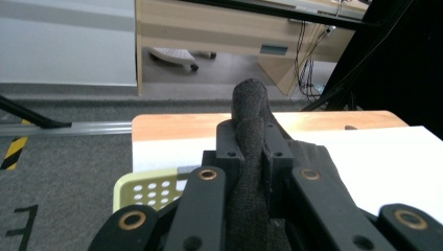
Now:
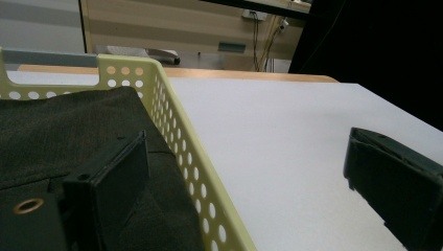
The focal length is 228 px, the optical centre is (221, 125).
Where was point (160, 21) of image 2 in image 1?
[207, 24]
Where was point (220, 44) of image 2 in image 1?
[263, 46]
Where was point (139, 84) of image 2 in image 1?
hidden
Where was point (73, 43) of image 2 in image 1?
[126, 47]
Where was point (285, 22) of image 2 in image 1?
[333, 26]
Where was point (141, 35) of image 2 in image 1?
[188, 37]
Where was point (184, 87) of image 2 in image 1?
hidden
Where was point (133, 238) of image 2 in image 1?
out of view
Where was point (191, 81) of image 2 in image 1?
hidden
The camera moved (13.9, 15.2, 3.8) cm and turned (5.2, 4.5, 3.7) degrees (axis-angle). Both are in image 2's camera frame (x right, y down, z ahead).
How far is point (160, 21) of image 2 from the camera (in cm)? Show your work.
In image 1: (207, 24)
Lens distortion: small
Corrected for the turn = (207, 24) rotated by (-5.2, -4.5, -3.7) degrees = (184, 49)
Disparity in y = 49 - 21 = 28 px
Pixels from centre = 49 - 125 = -76 px
Depth = (focal length * move down - pixels from centre * move ahead) / disparity = (228 * 15.2 - (-76) * 3.8) / 28 = (3465.6 - (-288.8)) / 28 = 3754.4 / 28 = 134.1 cm
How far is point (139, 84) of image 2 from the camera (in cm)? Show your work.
In image 1: hidden, so can't triangulate
Depth ≈ 28.8 cm
